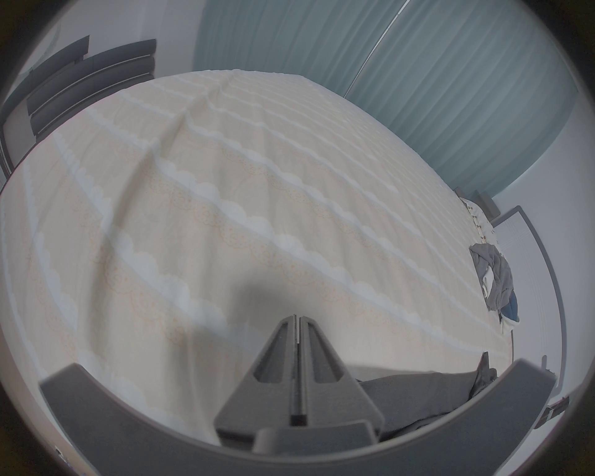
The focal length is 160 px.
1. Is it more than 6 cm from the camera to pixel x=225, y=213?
Yes.
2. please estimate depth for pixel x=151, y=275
8.2 cm.
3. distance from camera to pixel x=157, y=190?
10.9 cm.
